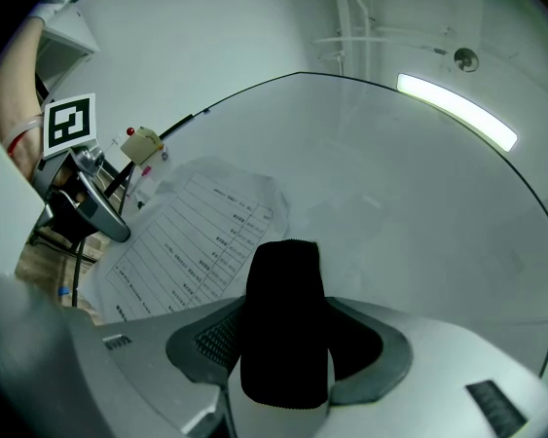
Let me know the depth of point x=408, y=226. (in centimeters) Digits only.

11.4

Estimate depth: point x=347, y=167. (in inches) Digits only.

6.6

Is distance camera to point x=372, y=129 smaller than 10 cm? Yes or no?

no

